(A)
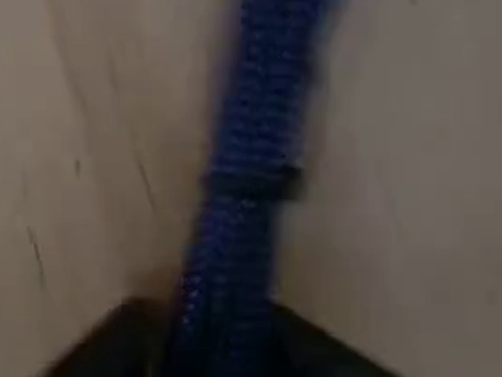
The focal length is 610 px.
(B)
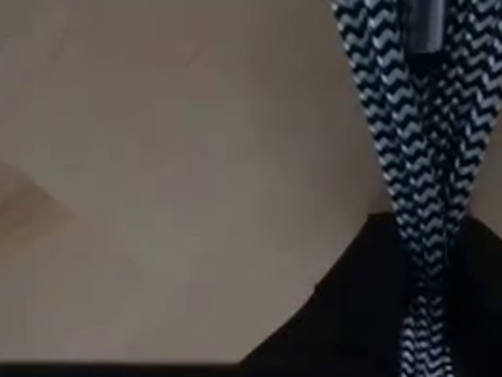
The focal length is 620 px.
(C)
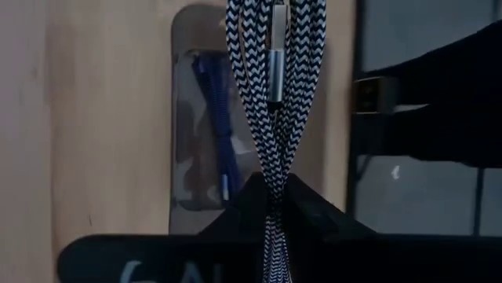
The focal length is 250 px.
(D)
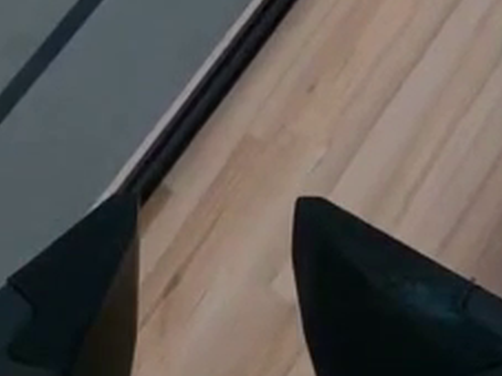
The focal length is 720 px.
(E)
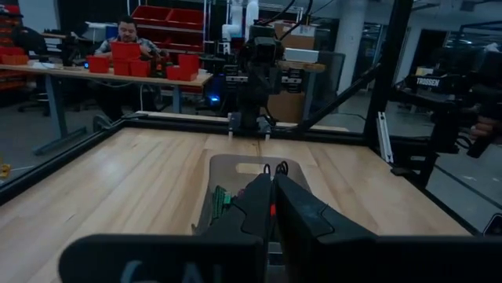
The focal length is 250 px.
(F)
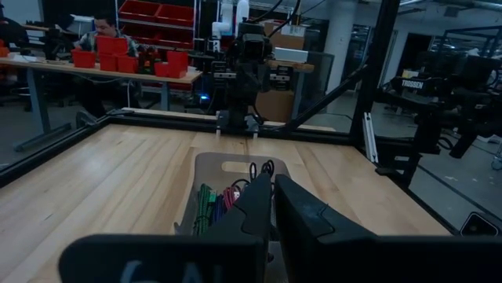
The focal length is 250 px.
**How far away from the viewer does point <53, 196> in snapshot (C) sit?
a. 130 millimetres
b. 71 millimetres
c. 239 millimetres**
c.

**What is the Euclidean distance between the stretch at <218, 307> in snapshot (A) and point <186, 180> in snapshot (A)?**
27 millimetres.

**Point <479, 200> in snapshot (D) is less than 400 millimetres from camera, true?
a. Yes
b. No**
b.

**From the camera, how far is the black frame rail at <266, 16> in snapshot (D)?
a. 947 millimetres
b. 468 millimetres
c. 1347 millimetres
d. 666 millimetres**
d.

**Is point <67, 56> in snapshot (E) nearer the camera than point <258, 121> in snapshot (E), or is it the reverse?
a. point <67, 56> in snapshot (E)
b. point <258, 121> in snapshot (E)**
b.

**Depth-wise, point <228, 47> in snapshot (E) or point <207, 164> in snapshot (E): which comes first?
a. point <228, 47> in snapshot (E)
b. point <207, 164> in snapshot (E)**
b.

